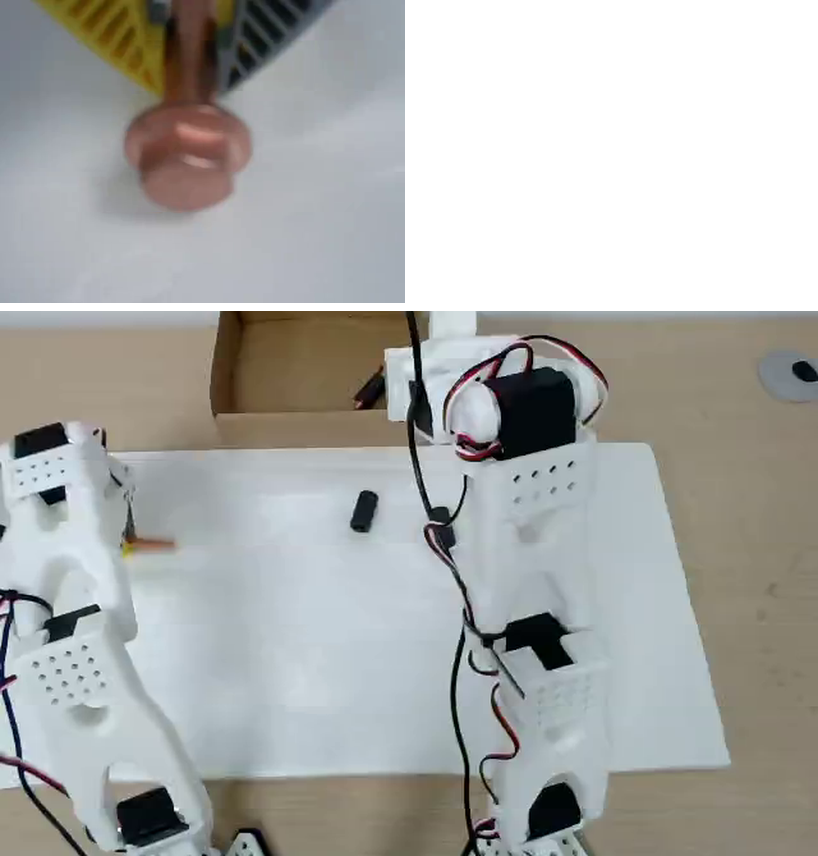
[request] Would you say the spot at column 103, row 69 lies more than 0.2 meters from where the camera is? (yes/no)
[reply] no
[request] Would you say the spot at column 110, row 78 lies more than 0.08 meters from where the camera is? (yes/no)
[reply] yes
